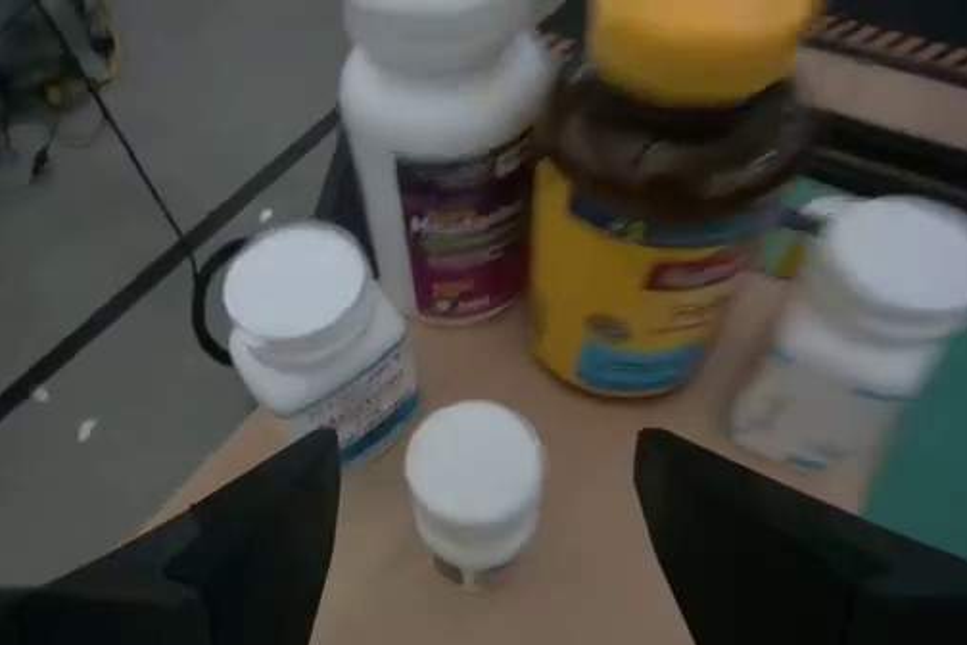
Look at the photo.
Q1. With image rows numbered from the top starting at zero, is the row number of the white headache bottle near <448, 70> larger than that of the small white-capped medicine bottle near <472, 450>?
A: no
B: yes
A1. A: no

Q2. Taking the top-left corner as the origin, which would have the maximum y pixel coordinate, the small white-capped medicine bottle near <472, 450> or the white headache bottle near <448, 70>?
A: the small white-capped medicine bottle
B: the white headache bottle
A2. A: the small white-capped medicine bottle

